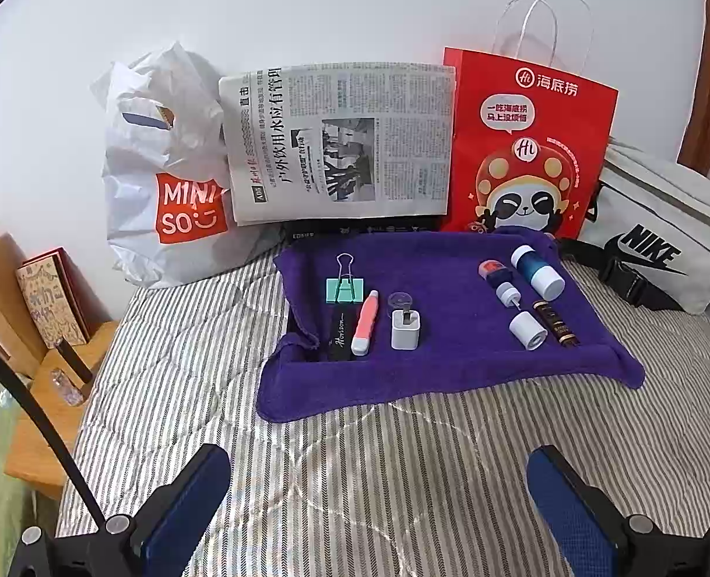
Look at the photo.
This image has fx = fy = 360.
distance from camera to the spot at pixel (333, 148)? around 40.2 centimeters
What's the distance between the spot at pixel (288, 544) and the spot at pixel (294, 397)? around 12.3 centimeters
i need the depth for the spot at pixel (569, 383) around 30.5 centimeters
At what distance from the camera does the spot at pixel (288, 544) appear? around 20.8 centimeters
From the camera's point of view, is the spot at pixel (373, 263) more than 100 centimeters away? no
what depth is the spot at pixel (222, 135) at around 34.4 centimeters
